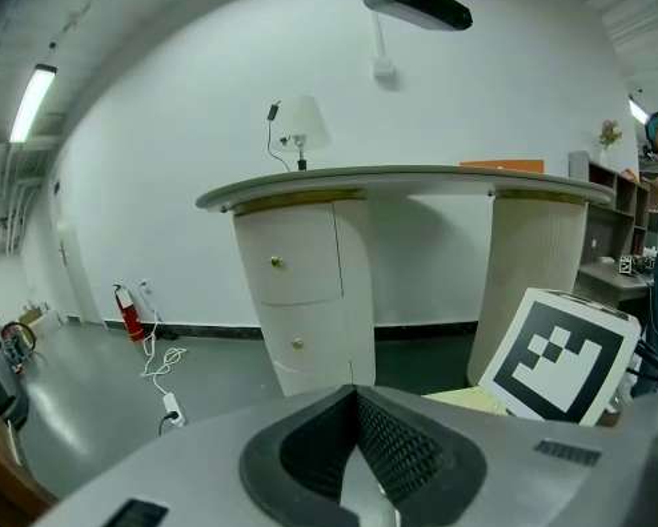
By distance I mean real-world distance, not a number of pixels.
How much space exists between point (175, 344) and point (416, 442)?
1.711 metres

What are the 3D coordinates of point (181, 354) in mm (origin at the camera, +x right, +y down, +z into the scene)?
(-971, 557, 1090)

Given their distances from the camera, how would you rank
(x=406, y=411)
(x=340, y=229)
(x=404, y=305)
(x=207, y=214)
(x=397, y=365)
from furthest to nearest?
(x=207, y=214) > (x=404, y=305) > (x=397, y=365) > (x=340, y=229) > (x=406, y=411)

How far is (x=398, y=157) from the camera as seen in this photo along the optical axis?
80.6 centimetres

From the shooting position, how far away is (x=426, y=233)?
2.761ft

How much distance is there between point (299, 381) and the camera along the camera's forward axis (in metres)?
0.552

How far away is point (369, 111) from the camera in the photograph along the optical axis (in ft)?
2.552

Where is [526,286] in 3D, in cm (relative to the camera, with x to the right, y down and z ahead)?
(51.7, 4.7, 38.2)

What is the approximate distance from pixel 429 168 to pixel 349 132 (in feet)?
2.085

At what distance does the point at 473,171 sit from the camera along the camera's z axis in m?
0.316

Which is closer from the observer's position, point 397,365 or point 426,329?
point 397,365

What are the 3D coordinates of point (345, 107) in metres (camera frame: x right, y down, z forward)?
(0.057, -0.700, 0.792)

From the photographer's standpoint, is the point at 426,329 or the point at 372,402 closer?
the point at 372,402

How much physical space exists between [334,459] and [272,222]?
1.399ft

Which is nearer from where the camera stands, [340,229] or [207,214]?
[340,229]

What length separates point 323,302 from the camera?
48.2 cm

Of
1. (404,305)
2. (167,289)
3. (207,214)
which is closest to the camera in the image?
(404,305)

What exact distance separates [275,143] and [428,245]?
0.757 metres

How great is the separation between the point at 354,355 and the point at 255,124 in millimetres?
1095

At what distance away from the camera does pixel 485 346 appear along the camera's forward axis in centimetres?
51.6

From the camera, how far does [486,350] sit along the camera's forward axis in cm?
50.8

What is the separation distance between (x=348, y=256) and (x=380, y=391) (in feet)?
1.343

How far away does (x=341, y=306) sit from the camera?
502mm
